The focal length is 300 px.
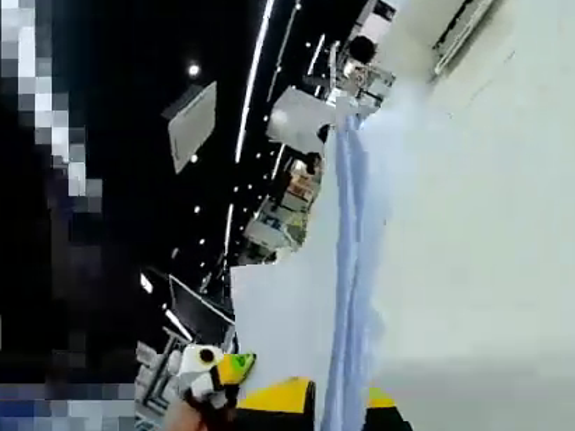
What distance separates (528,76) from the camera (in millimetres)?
205

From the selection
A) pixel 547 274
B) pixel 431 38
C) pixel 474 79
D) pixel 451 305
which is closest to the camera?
pixel 547 274

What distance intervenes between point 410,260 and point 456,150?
157 millimetres

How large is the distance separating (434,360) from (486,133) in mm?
246

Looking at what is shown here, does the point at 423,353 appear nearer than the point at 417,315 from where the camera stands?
Yes

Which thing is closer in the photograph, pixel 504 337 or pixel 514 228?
pixel 504 337

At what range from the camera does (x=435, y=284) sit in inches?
9.59

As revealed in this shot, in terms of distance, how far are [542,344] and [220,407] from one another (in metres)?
0.321

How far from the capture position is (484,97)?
0.299 meters

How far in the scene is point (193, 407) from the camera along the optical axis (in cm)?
28.8

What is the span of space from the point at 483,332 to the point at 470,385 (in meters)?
0.037

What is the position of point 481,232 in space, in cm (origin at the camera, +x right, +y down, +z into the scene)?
(16.1, 1.1, 20.7)

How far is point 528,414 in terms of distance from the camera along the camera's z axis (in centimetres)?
8.2

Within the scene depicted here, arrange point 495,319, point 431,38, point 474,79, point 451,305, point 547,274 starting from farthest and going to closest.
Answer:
point 431,38
point 474,79
point 451,305
point 495,319
point 547,274

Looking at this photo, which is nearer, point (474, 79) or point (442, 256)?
point (442, 256)

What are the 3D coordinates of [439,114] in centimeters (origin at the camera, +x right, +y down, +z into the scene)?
(26.6, -18.9, 45.5)

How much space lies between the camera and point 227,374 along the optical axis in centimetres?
25.0

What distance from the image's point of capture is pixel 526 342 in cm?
11.2

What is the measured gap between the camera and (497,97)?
0.264 m

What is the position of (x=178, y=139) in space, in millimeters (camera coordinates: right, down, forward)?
(-1287, -914, 3235)

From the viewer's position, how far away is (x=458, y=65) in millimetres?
457

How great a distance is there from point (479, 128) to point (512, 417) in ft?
1.016

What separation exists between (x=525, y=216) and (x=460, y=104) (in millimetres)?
291
